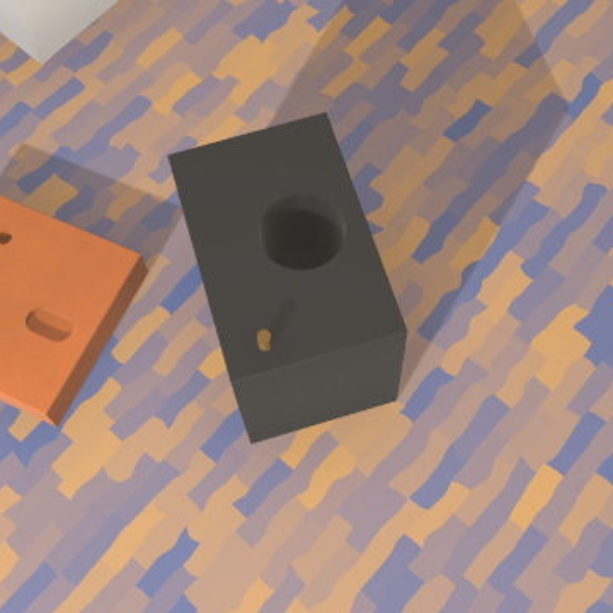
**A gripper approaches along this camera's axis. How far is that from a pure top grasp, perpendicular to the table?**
24 degrees

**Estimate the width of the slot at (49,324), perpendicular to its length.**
1 cm

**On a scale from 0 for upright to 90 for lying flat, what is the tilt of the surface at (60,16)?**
0 degrees

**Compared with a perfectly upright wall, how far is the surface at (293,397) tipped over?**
0 degrees

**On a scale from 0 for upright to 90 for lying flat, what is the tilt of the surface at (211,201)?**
90 degrees

